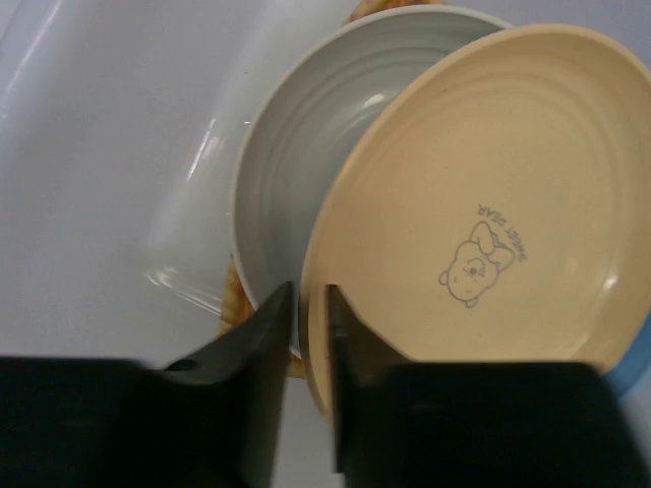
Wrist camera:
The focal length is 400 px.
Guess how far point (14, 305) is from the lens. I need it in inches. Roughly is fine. 10 in
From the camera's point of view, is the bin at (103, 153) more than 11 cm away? yes
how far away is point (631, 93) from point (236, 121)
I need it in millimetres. 200 mm
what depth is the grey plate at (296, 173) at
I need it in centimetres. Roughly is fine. 20 cm
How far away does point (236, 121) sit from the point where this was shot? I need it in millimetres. 250 mm
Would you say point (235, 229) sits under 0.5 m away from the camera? yes
